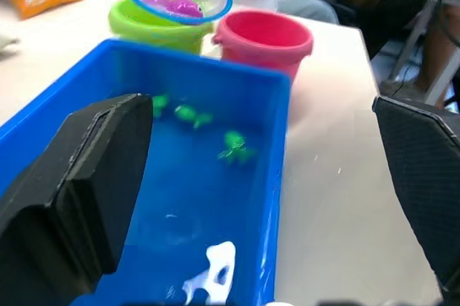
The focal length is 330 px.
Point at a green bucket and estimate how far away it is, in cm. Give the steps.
Pixel: (134, 24)
Opposite edges: (109, 13), (201, 41)
Apparent size = √((201 - 109)² + (41 - 13)²) = 96 px
Real size ≈ 9.9 cm
Distance from the camera = focal length × real size / apparent size = 330 × 9.9 / 96 = 34.0 cm
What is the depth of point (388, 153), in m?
0.093
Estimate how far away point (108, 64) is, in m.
0.340
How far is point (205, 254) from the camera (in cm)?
24.0
